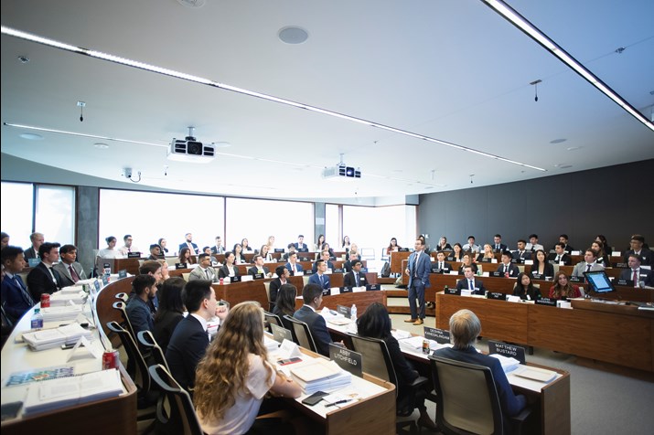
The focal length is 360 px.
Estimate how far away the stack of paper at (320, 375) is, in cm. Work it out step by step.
Opposite edges: (293, 378), (349, 372)
Real size across the view ≈ 34.4 cm
Size in the image = √((349 - 293)² + (378 - 372)²) = 56 px
Depth = focal length × real size / size in the image = 360 × 34.4 / 56 = 221.1 cm
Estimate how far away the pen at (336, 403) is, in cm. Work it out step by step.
Opposite edges: (324, 405), (351, 399)
Real size across the view ≈ 15.1 cm
Size in the image = √((351 - 324)² + (405 - 399)²) = 28 px
Depth = focal length × real size / size in the image = 360 × 15.1 / 28 = 194.1 cm
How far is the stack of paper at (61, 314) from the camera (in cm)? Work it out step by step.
Opposite edges: (41, 314), (82, 311)
Real size across the view ≈ 35.3 cm
Size in the image = √((82 - 41)² + (314 - 311)²) = 41 px
Depth = focal length × real size / size in the image = 360 × 35.3 / 41 = 310.0 cm
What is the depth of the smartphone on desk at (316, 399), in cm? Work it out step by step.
Opposite edges: (304, 404), (326, 392)
Real size across the view ≈ 14.0 cm
Size in the image = √((326 - 304)² + (404 - 392)²) = 25 px
Depth = focal length × real size / size in the image = 360 × 14.0 / 25 = 201.6 cm
